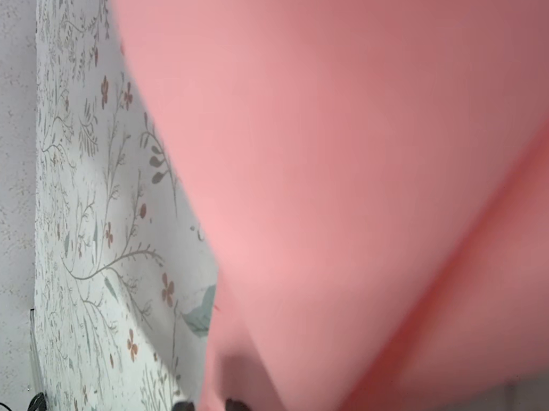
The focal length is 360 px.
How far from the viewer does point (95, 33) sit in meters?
0.216

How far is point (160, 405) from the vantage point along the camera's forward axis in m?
0.139

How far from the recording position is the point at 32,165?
0.559 m

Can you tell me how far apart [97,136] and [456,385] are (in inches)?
8.64

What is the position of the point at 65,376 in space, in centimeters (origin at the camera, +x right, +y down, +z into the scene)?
(-20.5, 15.8, 31.4)

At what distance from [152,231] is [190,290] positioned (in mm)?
39

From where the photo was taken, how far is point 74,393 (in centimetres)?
27.8

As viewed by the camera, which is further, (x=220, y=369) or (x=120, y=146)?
(x=120, y=146)

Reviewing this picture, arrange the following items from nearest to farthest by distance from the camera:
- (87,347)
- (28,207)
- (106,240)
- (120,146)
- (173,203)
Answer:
1. (173,203)
2. (120,146)
3. (106,240)
4. (87,347)
5. (28,207)

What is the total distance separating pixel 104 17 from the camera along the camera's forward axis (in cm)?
19.6

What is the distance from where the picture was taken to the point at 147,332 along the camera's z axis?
0.149 m

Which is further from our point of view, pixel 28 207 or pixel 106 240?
pixel 28 207

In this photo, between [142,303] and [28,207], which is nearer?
[142,303]

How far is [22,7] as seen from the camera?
507 millimetres

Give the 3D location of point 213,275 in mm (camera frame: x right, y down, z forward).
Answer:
(-20, 20, 107)

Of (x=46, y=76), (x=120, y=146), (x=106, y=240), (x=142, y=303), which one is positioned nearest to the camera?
(x=142, y=303)

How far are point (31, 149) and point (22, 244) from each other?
163 mm

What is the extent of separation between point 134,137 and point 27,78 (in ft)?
1.737

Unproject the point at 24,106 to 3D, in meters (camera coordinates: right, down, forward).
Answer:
(-0.416, -0.155, 0.534)

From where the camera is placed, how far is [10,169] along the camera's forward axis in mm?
539

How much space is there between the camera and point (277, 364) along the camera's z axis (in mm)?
85

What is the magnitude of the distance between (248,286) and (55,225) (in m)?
0.351

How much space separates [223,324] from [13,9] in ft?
2.102
